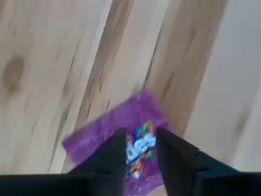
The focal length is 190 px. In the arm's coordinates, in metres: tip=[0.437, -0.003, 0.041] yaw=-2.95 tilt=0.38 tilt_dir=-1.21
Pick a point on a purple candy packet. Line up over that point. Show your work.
Purple candy packet: at (102, 131)
Spot straight below the gripper: (143, 128)
Offset right in the picture ≈ -0.033 m
Offset up in the picture ≈ -0.003 m
Picture right, in the arm's axes = (cos(yaw), sin(yaw)) = (cos(-2.95), sin(-2.95)) = (-0.982, -0.190)
Picture up, in the arm's axes = (-sin(yaw), cos(yaw)) = (0.190, -0.982)
Move = offset right * picture right + offset up * picture up = -0.033 * (-0.982, -0.190) + (-0.003) * (0.190, -0.982) = (0.032, 0.009) m
Target = tip + move = (0.437, -0.003) + (0.032, 0.009) = (0.469, 0.006) m
Distance to move = sqrt(0.032^2 + 0.009^2) = 0.033 m
Lined up to begin with (within 0.02 m)? 0.033 >= 0.02, so no
